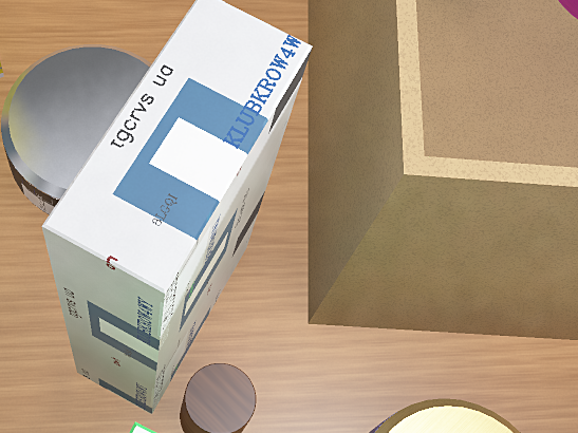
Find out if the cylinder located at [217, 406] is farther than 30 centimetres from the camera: Yes
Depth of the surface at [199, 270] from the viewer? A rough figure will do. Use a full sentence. The surface at [199, 270] has a depth from the camera of 30 centimetres.
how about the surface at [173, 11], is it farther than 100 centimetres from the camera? No
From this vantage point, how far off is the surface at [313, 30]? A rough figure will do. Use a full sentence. In camera coordinates, the surface at [313, 30] has a depth of 49 centimetres.
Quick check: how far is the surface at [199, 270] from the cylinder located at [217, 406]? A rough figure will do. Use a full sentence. The estimated distance from the cylinder located at [217, 406] to the surface at [199, 270] is 10 centimetres.
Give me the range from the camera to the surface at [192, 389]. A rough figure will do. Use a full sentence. The camera's distance to the surface at [192, 389] comes out to 38 centimetres.
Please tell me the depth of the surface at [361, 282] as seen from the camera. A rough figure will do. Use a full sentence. The z-distance from the camera to the surface at [361, 282] is 39 centimetres.
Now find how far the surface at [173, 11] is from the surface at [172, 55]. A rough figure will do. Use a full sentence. Between the surface at [172, 55] and the surface at [173, 11], the distance is 23 centimetres.
